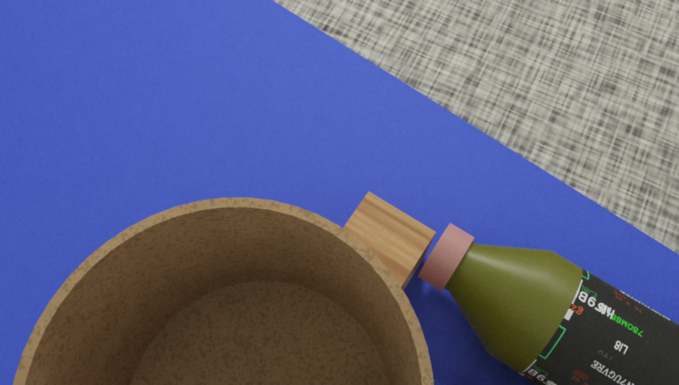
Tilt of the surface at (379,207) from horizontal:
0°
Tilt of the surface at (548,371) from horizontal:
63°
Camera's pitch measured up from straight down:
24°
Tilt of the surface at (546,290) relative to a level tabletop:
0°
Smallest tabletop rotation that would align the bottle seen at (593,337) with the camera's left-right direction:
33°
